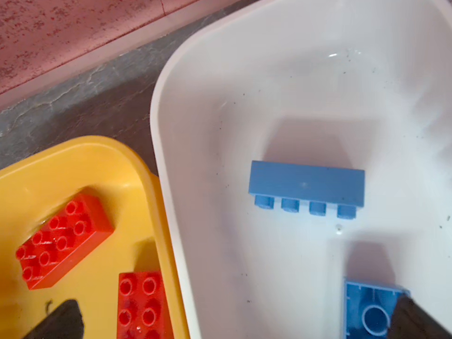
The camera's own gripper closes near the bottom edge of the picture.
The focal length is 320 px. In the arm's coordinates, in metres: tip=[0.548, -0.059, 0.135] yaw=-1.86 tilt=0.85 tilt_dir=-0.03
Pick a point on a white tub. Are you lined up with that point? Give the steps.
White tub: pixel (322, 27)
Going straight down, the gripper lands at: (276, 289)
Error right in the image ≈ 0.042 m
Error up in the image ≈ 0.145 m
Image right, in the arm's axes = (cos(yaw), sin(yaw)) = (cos(-1.86), sin(-1.86)) = (-0.285, -0.958)
Image up, in the arm's axes = (-sin(yaw), cos(yaw)) = (0.958, -0.285)
Move = error right × image right + error up × image up = 0.042 × (-0.285, -0.958) + 0.145 × (0.958, -0.285) = (0.127, -0.082) m
New position = tip + move = (0.548, -0.059) + (0.127, -0.082) = (0.675, -0.141) m
Distance to move = √(0.127² + (-0.082)²) = 0.151 m
Lined up (within 0.02 m)? 0.151 ≥ 0.02, so no
